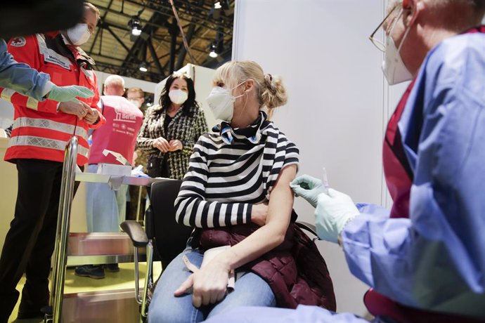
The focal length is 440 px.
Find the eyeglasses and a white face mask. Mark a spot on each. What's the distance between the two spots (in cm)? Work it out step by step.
Eyeglasses: pixel (377, 41), depth ≈ 99.2 cm
White face mask: pixel (395, 60), depth ≈ 89.5 cm
Difference across the image ≈ 6.6 cm
Depth difference = 99.2 - 89.5 = 9.7 cm
Distance = √(difference across the image² + depth difference²) = √(6.6² + 9.7²) = 11.7 cm
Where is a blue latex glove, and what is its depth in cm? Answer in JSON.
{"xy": [333, 214], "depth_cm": 83.5}
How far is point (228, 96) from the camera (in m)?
1.313
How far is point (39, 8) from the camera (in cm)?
55.2
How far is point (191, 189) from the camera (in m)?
1.204
